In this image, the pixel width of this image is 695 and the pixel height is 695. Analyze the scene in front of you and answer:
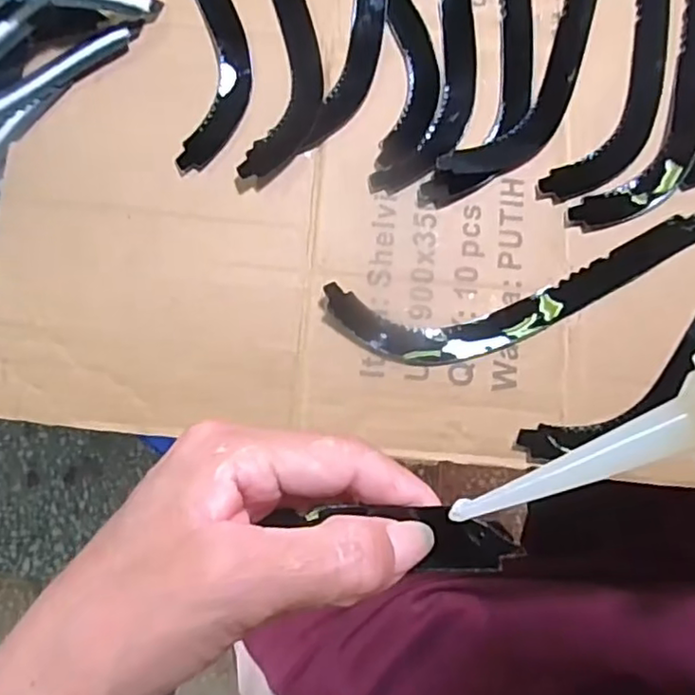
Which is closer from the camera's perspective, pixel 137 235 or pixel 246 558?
pixel 246 558

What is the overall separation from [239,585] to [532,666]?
0.940ft

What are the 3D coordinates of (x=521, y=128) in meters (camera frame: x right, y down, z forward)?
(0.096, -0.123, 0.362)

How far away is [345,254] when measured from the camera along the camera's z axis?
0.34m

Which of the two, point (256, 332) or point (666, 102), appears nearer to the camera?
point (256, 332)

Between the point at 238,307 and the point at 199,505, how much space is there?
0.18m

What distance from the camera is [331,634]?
1.395 ft

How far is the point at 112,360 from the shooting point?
326 millimetres

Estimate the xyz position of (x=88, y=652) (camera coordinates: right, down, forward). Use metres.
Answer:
(-0.063, 0.074, 0.152)

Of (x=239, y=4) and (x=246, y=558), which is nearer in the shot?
(x=246, y=558)

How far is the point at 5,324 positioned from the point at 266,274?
13.9cm

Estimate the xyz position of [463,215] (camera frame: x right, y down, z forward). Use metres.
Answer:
(0.062, -0.072, 0.349)

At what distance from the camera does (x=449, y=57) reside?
0.37 meters

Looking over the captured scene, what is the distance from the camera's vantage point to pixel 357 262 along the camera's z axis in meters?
0.34

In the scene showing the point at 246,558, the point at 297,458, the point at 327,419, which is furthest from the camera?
the point at 327,419

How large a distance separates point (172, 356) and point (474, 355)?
15.8 centimetres

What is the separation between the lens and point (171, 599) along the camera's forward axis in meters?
0.15

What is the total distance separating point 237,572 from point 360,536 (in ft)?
0.10

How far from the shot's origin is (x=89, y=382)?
32.1 centimetres

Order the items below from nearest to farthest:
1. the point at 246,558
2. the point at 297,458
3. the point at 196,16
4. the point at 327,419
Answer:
the point at 246,558 → the point at 297,458 → the point at 327,419 → the point at 196,16

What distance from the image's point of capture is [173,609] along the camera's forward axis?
0.480 ft

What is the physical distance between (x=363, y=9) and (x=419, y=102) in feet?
0.22

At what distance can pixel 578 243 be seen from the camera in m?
0.35
